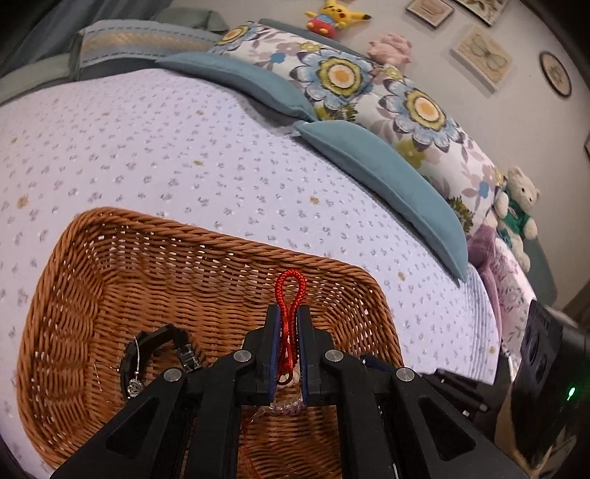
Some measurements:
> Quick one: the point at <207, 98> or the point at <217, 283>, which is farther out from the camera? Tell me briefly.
That would be the point at <207, 98>.
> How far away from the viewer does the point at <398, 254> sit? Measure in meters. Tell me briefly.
Roughly 0.447 meters.
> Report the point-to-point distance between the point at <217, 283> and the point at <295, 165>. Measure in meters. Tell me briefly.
That's roughly 0.362 meters.
